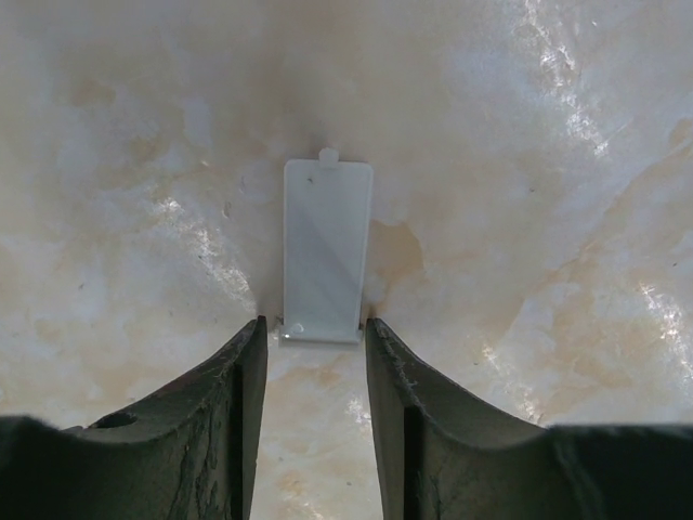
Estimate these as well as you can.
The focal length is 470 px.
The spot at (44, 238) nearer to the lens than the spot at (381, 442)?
no

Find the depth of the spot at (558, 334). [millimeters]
Close to 151 mm.

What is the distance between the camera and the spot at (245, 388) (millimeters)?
I'd say 99 mm.

